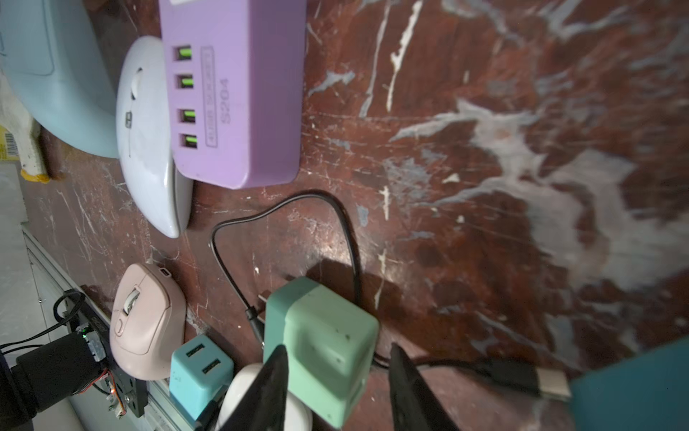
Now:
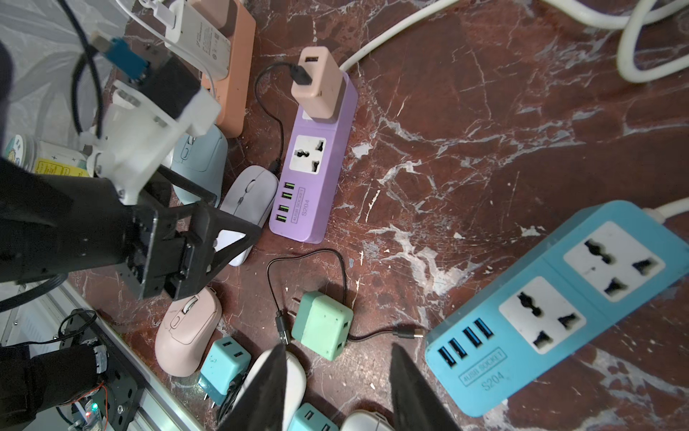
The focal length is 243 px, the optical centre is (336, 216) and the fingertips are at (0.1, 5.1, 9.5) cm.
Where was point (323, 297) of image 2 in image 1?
[310, 298]
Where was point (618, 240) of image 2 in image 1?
out of view
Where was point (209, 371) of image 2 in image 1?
[177, 391]
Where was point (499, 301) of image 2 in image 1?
out of view
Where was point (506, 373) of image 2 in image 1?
out of view
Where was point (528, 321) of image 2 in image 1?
out of view
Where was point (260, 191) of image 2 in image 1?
[154, 90]
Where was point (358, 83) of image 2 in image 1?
out of view
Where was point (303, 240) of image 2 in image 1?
[242, 185]
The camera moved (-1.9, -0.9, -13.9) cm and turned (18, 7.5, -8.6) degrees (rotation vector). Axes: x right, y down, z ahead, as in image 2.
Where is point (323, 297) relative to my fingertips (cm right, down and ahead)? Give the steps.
Same point in image 1: (310, 298)
Lens distortion: small
With the camera's turn undone = (310, 298) rotated by (-18, -7.5, 8.6) degrees = (248, 392)
Shift in y = 392 - 297 = 95 px
Pixels from centre = 392 - 216 = 176 px
Depth = (focal length * move down - pixels from centre * move ahead) / shift = (243 * (-0.9) - 176 * (-13.9)) / 95 = (-218.7 - (-2446.4)) / 95 = 2227.7 / 95 = 23.4 cm
Right of the camera ≈ -1.2 cm
Down from the camera ≈ 7.2 cm
From the fingertips = (right, down, depth) - fingertips = (-1.2, 7.2, 23.4) - (0.1, 5.1, 9.5) = (-1.3, 2.1, 13.9) cm
Between the fingers? no
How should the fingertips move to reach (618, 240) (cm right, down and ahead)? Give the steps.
Same point in image 1: out of view, so can't triangulate
Depth ≈ 14.7 cm
Right of the camera ≈ 17.2 cm
Down from the camera ≈ 1.3 cm
From the fingertips = (right, down, depth) - fingertips = (17.2, 1.3, 14.7) - (0.1, 5.1, 9.5) = (17.1, -3.8, 5.2) cm
Between the fingers? no
